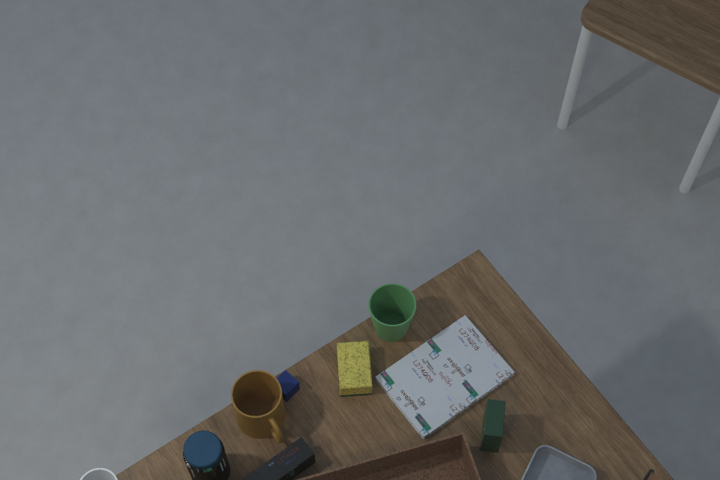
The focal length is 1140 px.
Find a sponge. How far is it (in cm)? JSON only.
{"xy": [354, 368], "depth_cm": 204.4}
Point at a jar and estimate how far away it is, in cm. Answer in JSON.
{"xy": [205, 457], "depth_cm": 187.4}
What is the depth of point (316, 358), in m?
2.098
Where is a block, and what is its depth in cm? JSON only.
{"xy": [288, 385], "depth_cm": 203.5}
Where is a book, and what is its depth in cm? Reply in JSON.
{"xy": [444, 376], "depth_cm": 206.5}
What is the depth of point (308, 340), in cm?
289.7
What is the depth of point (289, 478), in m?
1.967
